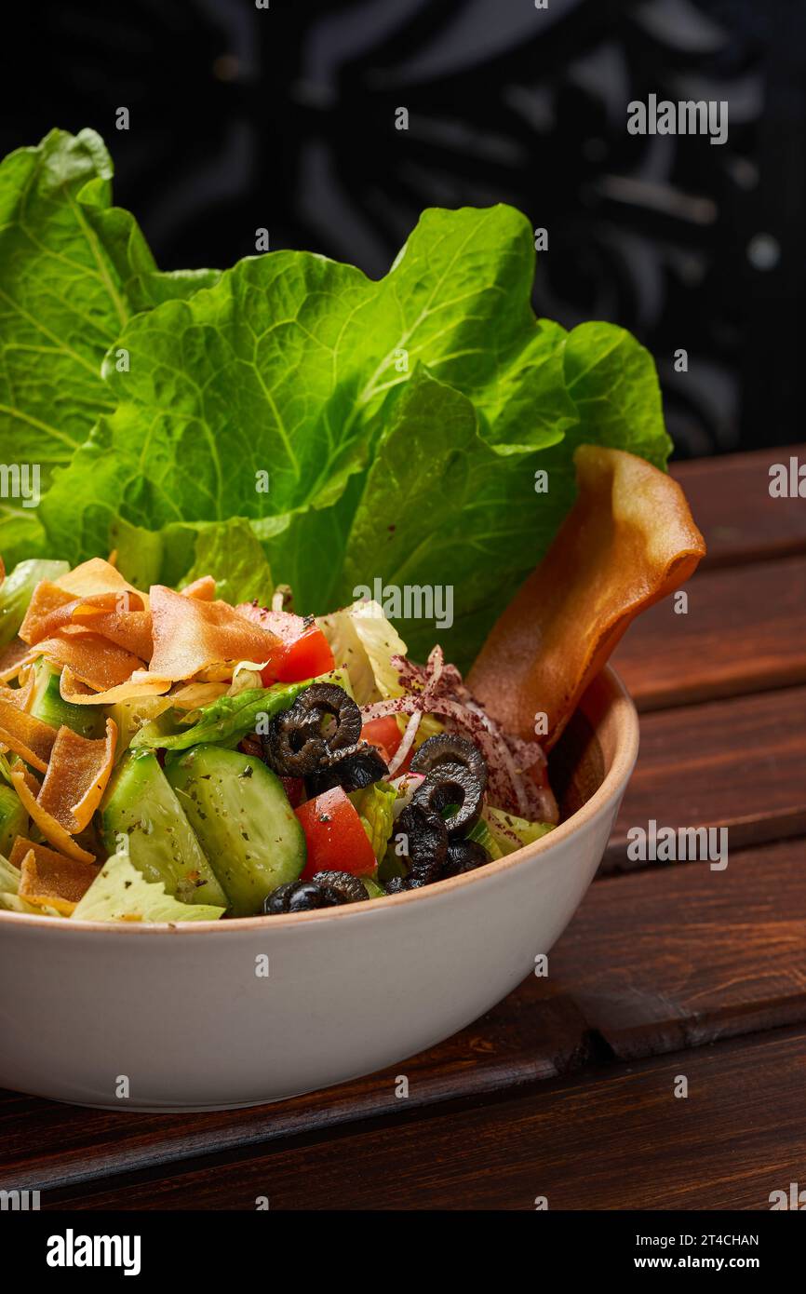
- How long is the sliced cucumber at pixel (x=239, y=822) at its longest point?
- 38 millimeters
- How much is the width of the fried pita bread strip at pixel (x=586, y=590)?
- 29 millimeters
- which of the fried pita bread strip at pixel (x=586, y=590) and the sliced cucumber at pixel (x=239, y=822) does the camera see from farther away
- the fried pita bread strip
- Please work out how wide the sliced black olive at pixel (x=308, y=734) is.
- 21 millimeters
